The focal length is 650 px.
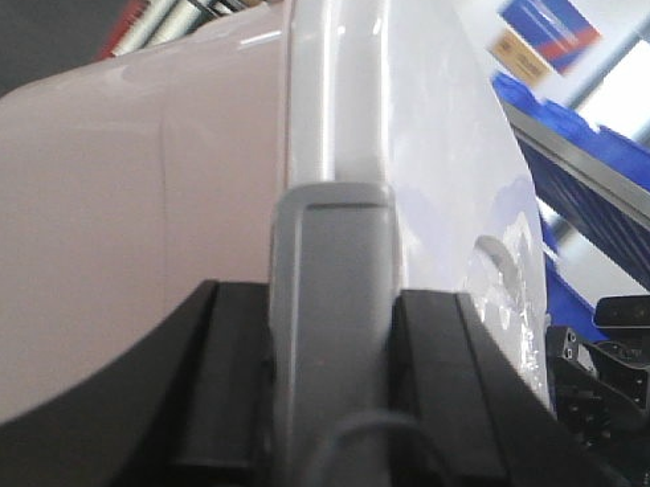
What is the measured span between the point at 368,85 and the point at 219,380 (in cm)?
6.2

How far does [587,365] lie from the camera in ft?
1.266

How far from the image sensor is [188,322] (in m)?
0.100

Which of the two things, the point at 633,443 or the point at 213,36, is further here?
the point at 633,443

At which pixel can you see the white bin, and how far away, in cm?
(110, 211), 18.1 cm

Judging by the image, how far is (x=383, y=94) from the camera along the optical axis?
0.125 m

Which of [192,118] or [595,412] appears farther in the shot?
[595,412]

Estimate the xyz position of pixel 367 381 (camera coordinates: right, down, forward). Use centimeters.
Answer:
(0.6, 2.1, 10.1)

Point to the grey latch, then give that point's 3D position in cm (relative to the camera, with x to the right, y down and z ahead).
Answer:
(332, 277), at (0.1, 0.5, 10.4)

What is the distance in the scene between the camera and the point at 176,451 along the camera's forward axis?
3.15 inches

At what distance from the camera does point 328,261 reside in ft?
0.345

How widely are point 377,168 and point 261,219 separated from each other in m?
0.044

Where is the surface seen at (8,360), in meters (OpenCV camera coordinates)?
(-0.095, 0.035, 0.200)

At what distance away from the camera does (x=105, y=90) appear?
199 mm

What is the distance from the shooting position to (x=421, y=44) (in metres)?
0.169

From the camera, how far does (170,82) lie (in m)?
0.181

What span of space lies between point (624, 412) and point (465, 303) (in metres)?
0.335

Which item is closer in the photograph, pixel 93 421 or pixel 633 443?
pixel 93 421

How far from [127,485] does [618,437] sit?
40.1 centimetres
